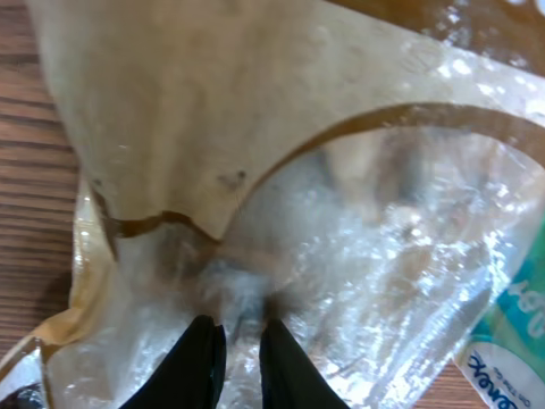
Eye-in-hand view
hmm, the green packet at pixel x=528, y=356... left of my hand or right?
Right
Q: Based on the wrist camera image, which vertical direction must the end effector shift to point directly at the green packet at pixel x=528, y=356?
Down
